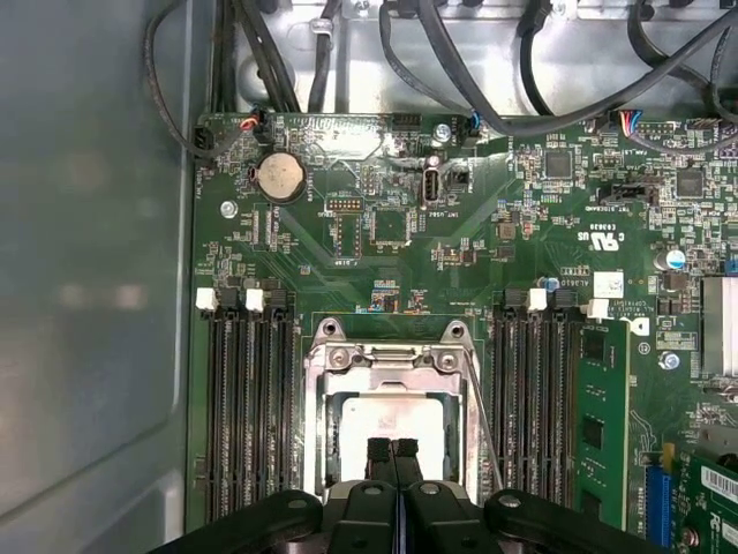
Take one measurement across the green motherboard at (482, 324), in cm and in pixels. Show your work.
Physical size: about 22.4 cm
Endpoints: (192, 320), (702, 328)
Size in pixels = sqrt((702 - 192)^2 + (328 - 320)^2) = 510 px
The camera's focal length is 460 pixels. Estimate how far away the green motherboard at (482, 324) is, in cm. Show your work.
Depth = focal length * physical size / size in pixels = 460 * 22.4 / 510 = 20.2 cm
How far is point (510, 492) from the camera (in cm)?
11.1
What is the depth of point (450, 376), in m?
0.194
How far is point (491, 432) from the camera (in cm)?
19.8
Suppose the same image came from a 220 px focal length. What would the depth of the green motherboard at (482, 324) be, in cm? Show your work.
Depth = focal length * physical size / size in pixels = 220 * 22.4 / 510 = 9.7 cm
